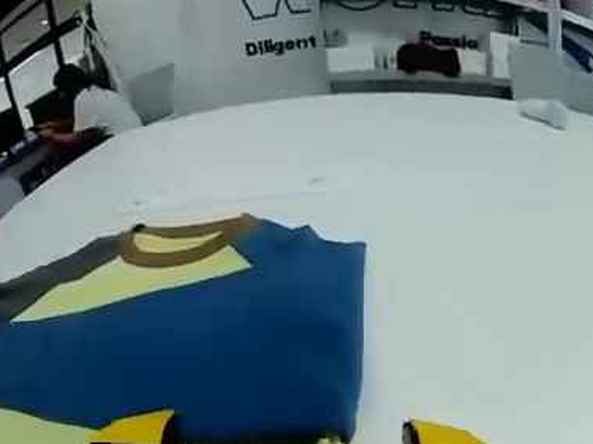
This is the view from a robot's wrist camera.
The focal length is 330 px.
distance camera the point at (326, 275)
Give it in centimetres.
18cm.
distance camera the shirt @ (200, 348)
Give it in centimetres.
14cm.
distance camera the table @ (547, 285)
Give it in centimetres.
17cm.
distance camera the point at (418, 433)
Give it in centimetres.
8cm.
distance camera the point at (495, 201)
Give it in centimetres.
25cm.
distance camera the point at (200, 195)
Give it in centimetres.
28cm.
